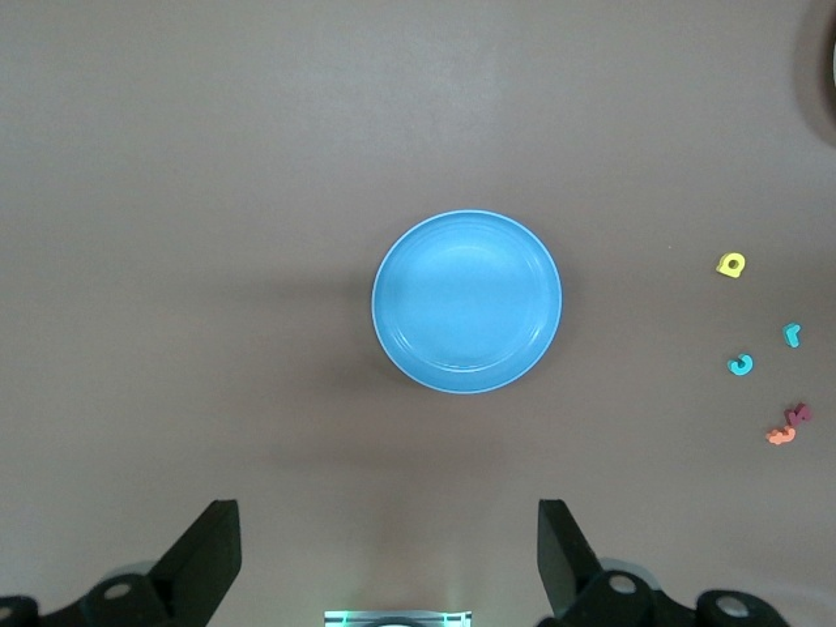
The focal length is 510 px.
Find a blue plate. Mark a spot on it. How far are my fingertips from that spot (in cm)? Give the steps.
Where the fingertips would meet: at (390, 510), depth ~ 16.4 cm
Blue plate: at (465, 294), depth ~ 54.3 cm
Ahead = object depth - fingertip depth = 54.3 - 16.4 = 37.9 cm
Right of the fingertips ~ 5.7 cm
Down from the fingertips ~ -8.9 cm
Distance = sqrt(ahead**2 + right**2 + down**2) = sqrt(37.9**2 + 5.7**2 + (-8.9)**2) = 39.3 cm
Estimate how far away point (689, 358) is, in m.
0.578
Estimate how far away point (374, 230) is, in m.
0.526
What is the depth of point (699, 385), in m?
0.587
